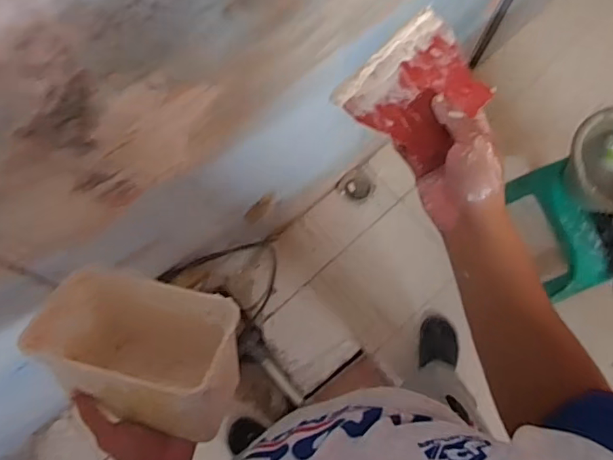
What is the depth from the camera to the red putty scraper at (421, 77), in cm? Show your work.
Edges: (354, 120), (451, 28)
Actual size parallel to the image plane ≈ 12.6 cm
Size in pixels = √((451 − 354)² + (120 − 28)²) = 134 px
Focal length ≈ 510 px
Distance from the camera = focal length × actual size ÷ size in pixels = 510 × 12.6 ÷ 134 = 48.0 cm
